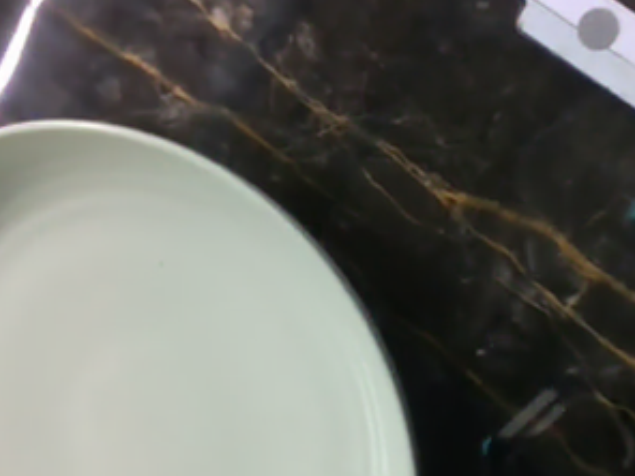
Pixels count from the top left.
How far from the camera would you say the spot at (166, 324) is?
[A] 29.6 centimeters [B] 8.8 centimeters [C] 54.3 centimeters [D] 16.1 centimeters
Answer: A
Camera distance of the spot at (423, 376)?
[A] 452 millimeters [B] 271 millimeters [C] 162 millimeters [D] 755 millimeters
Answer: B
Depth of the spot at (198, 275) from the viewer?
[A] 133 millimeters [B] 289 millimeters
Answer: B
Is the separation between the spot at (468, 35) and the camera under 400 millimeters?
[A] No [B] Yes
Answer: B
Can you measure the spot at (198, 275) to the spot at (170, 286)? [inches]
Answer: 0.4 inches
